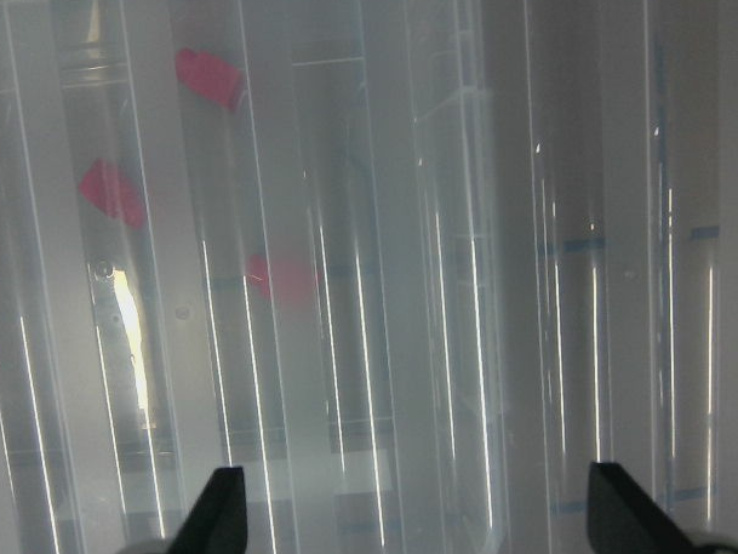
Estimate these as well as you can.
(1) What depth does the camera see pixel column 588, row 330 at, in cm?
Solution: 49.6
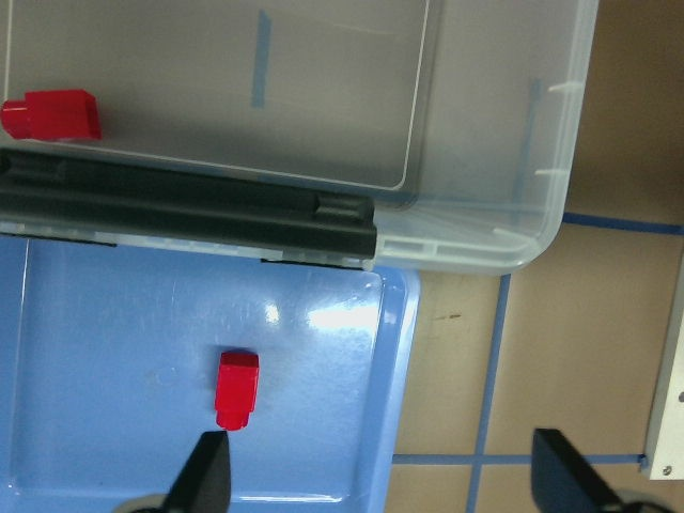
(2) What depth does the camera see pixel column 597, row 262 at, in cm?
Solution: 47.1
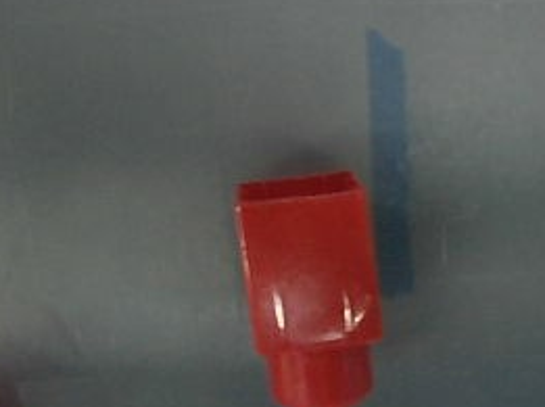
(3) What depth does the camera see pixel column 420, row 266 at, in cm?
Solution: 26.8
